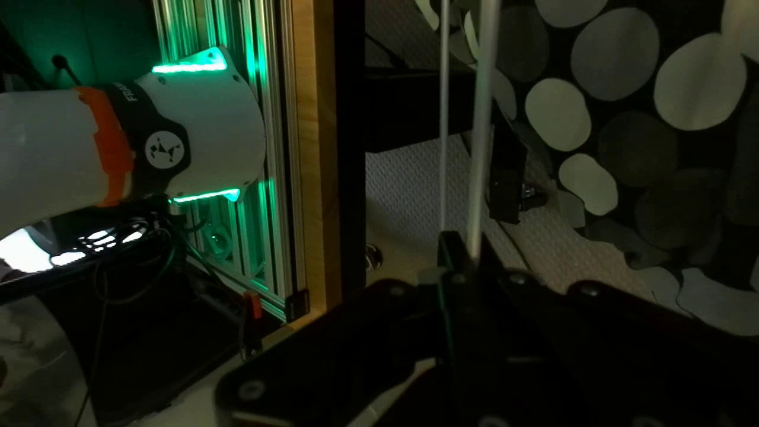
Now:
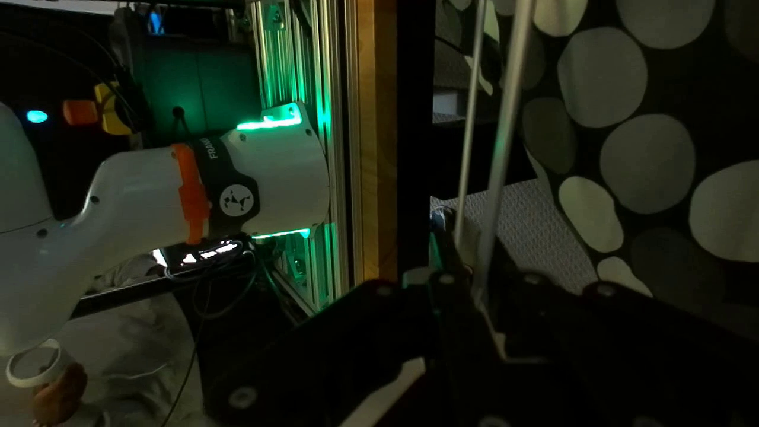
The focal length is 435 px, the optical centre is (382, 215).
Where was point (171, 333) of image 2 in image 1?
[45, 349]
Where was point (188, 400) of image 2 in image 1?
[77, 424]
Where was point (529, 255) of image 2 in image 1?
[429, 225]
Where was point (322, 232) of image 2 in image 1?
[256, 191]
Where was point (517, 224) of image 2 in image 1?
[415, 197]
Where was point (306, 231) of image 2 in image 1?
[235, 192]
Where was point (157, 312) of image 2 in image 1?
[22, 325]
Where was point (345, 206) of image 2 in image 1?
[283, 158]
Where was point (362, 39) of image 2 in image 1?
out of view
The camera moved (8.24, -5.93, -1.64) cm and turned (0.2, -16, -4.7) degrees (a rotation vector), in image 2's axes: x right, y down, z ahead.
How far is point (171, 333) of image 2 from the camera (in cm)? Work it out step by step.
In image 1: (45, 349)
Lens distortion: small
Without the rotation = (45, 349) rotated by (-0.2, 16, 4.7) degrees = (200, 311)
Parallax in x = 200 - 171 = 29 px
Pixels from centre = 200 - 382 = -182 px
Depth = (focal length * move right - pixels from centre * move ahead) / parallax = (435 * 8.24 - (-182) * (-1.64)) / 29 = (3584.4 - 298.48) / 29 = 3285.92 / 29 = 113.3 cm
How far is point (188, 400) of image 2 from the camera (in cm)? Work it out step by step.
In image 1: (77, 424)
Lens distortion: small
Without the rotation = (77, 424) rotated by (-0.2, 16, 4.7) degrees = (218, 379)
Parallax in x = 218 - 188 = 30 px
Pixels from centre = 218 - 382 = -164 px
Depth = (focal length * move right - pixels from centre * move ahead) / parallax = (435 * 8.24 - (-164) * (-1.64)) / 30 = (3584.4 - 268.96) / 30 = 3315.44 / 30 = 110.5 cm
